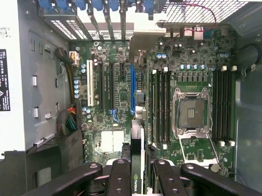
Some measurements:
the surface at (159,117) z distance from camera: 12.6 in
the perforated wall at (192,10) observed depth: 9.0 in
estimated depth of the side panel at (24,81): 6.9 in
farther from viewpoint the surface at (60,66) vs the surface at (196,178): The surface at (60,66)
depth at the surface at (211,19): 10.3 in
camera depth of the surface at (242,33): 10.4 in
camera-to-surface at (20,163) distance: 6.8 in
